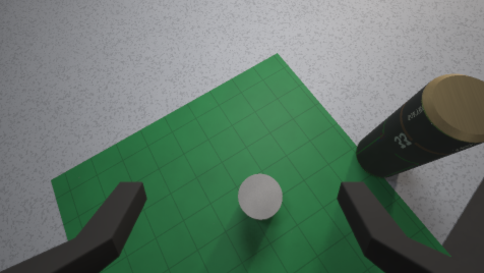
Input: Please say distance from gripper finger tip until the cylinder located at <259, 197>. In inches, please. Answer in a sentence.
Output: The gap from the gripper tips to the cylinder located at <259, 197> is around 5.0 inches.
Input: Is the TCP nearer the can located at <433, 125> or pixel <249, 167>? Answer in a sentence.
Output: The hand is nearer to either the can located at <433, 125> or pixel <249, 167>, and that one is the can located at <433, 125>.
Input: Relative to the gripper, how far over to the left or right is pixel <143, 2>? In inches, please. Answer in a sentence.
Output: The arm's lateral step to align the jaws with pixel <143, 2> is 6.7 inches left.
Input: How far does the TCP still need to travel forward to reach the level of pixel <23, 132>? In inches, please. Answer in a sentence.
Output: Counting only the direction the gripper points, pixel <23, 132> is ahead of the jaw tips by 8.7 inches.
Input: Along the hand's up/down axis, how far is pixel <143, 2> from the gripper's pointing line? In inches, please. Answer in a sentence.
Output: In gripper coordinates, the vertical delta from the gripper's pointing axis to pixel <143, 2> is 2.7 inches up.
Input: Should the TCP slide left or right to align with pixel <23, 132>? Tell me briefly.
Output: Pixel <23, 132> is positioned to the gripper's left.
